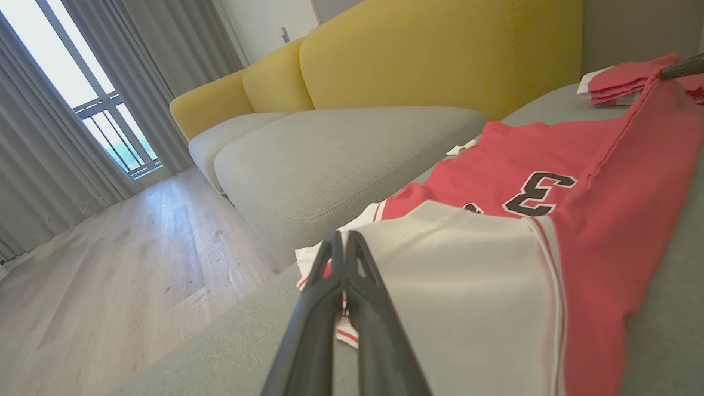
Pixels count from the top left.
(1) Looking at this photo, what's the depth of the wooden floor at (109,276) (m)? Digits only.
Solution: 1.40
(2) is the camera less than 1 meter away from point (34,171)
Solution: No
(3) please estimate depth for the yellow backrest at (438,48)
Use m. Digits only.
Solution: 0.78
(4) What distance separates the yellow backrest at (438,48) from the wooden floor at (109,276) (m)? Digits only.
Solution: 1.78
(5) what is distance of point (186,159) to the camera
Use m. Digits only.
Solution: 3.14
